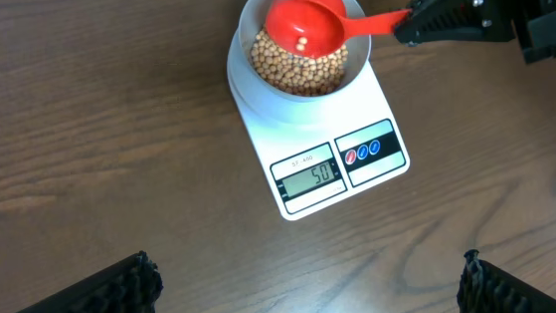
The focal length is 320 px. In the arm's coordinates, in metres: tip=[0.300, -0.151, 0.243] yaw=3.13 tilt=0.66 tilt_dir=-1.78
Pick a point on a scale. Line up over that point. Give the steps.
Scale: pixel (327, 143)
Going straight down, the gripper lands at: (275, 239)
Error right in the image ≈ 0.051 m
Error up in the image ≈ 0.100 m
Image right, in the arm's axes = (cos(yaw), sin(yaw)) = (cos(3.13), sin(3.13)) = (-1.000, 0.012)
Image up, in the arm's axes = (-sin(yaw), cos(yaw)) = (-0.012, -1.000)
Move = error right × image right + error up × image up = 0.051 × (-1.000, 0.012) + 0.100 × (-0.012, -1.000) = (-0.052, -0.099) m
New position = tip + move = (0.300, -0.151) + (-0.052, -0.099) = (0.248, -0.250) m
Distance to move = √((-0.052)² + (-0.099)²) = 0.112 m
Lined up already (within 0.02 m)? 0.112 ≥ 0.02, so no
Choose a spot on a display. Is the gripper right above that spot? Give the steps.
Display: pixel (316, 175)
Going straight down, the gripper lands at: (275, 239)
Error right in the image ≈ 0.040 m
Error up in the image ≈ 0.065 m
Image right, in the arm's axes = (cos(yaw), sin(yaw)) = (cos(3.13), sin(3.13)) = (-1.000, 0.012)
Image up, in the arm's axes = (-sin(yaw), cos(yaw)) = (-0.012, -1.000)
Move = error right × image right + error up × image up = 0.040 × (-1.000, 0.012) + 0.065 × (-0.012, -1.000) = (-0.041, -0.065) m
New position = tip + move = (0.300, -0.151) + (-0.041, -0.065) = (0.259, -0.216) m
Distance to move = √((-0.041)² + (-0.065)²) = 0.077 m
Lined up (within 0.02 m)? 0.077 ≥ 0.02, so no
